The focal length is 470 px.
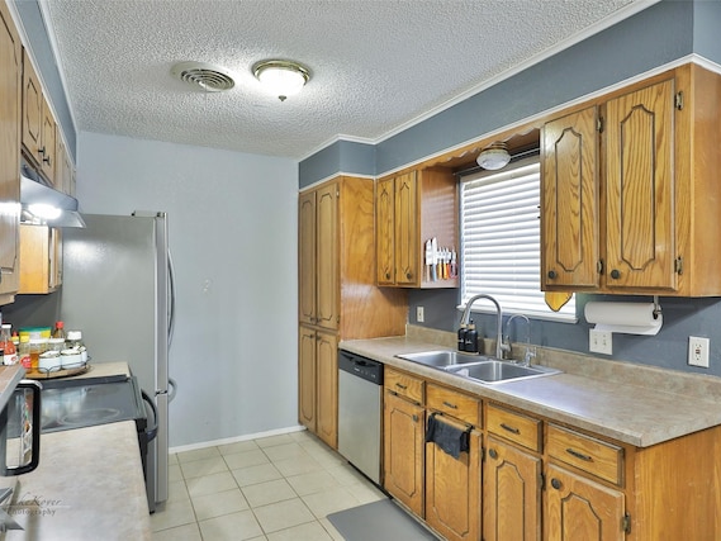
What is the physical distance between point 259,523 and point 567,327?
204 centimetres

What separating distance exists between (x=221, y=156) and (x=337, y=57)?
1.99 m

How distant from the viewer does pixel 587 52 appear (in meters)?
2.09

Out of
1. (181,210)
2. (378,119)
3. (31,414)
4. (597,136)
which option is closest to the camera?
(31,414)

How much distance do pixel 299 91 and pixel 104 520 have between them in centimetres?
236

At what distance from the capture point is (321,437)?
390 cm

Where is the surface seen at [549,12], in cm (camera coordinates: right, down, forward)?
(79, -108, 194)

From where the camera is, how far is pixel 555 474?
1.80 metres

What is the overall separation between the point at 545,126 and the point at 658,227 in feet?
2.46

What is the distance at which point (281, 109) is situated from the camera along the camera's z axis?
10.2 ft

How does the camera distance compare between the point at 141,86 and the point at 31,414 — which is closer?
the point at 31,414

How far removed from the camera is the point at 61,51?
231cm

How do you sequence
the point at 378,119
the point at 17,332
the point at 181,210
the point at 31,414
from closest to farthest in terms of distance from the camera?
the point at 31,414, the point at 17,332, the point at 378,119, the point at 181,210

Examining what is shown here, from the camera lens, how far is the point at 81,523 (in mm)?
1087

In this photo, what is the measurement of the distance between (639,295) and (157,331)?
2632mm

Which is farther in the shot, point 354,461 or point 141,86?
point 354,461

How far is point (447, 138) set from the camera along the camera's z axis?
2974mm

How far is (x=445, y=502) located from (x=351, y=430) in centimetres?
106

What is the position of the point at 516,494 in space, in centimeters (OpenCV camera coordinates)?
(66, 95, 198)

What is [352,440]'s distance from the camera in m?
3.34

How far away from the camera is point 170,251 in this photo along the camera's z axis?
151 inches

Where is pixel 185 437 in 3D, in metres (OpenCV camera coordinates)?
(-1.43, 1.37, 3.88)

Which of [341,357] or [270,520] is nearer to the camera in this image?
[270,520]
